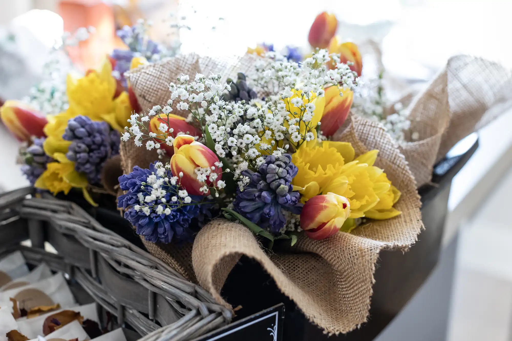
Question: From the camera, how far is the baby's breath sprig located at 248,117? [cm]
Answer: Roughly 59.7 cm from the viewpoint.

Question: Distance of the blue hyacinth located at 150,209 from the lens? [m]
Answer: 0.553 m.

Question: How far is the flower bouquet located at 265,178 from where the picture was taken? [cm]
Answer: About 56.4 cm.

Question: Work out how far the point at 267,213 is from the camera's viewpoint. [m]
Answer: About 0.557 m from the camera.

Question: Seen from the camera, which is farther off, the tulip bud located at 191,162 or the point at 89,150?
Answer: the point at 89,150

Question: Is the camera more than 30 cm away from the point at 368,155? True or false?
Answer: true

